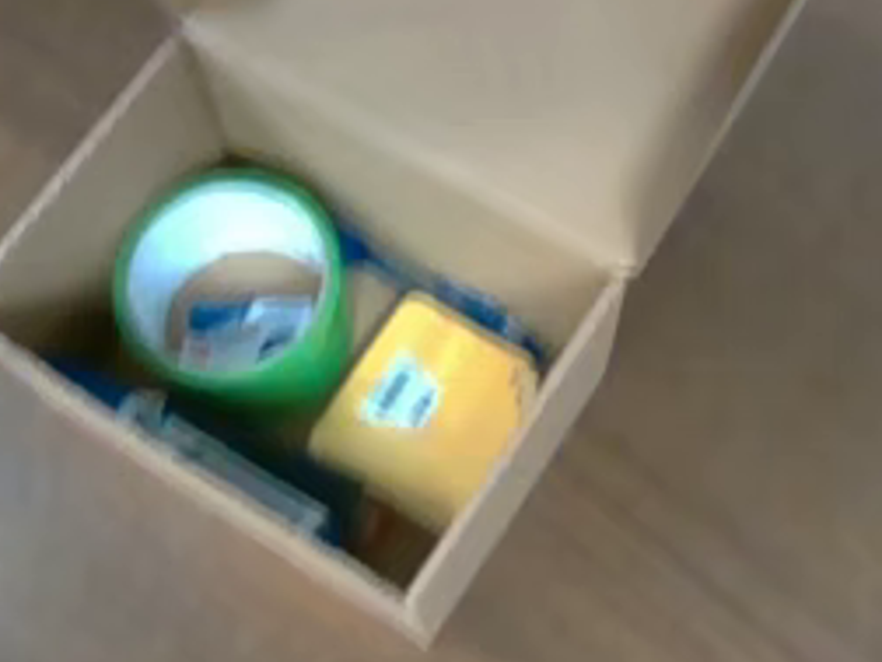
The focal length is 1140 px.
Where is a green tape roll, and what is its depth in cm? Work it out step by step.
Position in the image: (236, 225)
Edge pixels: (232, 169), (232, 404)
Size in the image = 404 - 169 = 235 px
Real size ~ 9.5 cm
Distance from the camera = focal length * real size / size in the image = 1140 * 9.5 / 235 = 46.1 cm
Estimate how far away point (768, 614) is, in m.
0.447
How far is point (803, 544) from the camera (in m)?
0.454
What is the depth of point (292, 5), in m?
0.413
